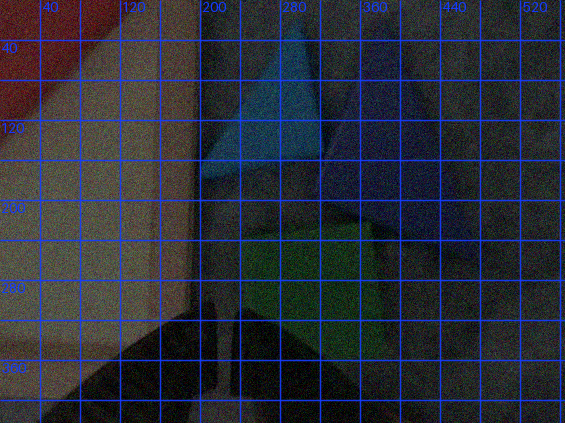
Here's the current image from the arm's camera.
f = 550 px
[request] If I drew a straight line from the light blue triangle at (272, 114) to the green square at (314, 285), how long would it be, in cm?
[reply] about 4.5 centimeters
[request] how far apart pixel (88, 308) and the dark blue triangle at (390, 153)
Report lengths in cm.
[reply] about 8.8 centimeters
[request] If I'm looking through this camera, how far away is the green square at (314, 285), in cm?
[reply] about 14.3 centimeters
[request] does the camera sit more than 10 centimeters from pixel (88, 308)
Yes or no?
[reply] yes
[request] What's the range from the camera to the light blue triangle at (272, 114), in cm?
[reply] about 14.1 centimeters
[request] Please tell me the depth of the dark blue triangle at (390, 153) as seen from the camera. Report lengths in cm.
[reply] about 14.3 centimeters
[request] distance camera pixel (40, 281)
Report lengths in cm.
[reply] about 14.3 centimeters
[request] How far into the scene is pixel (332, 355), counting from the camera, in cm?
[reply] about 14.4 centimeters
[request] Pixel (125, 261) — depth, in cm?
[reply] about 14.4 centimeters
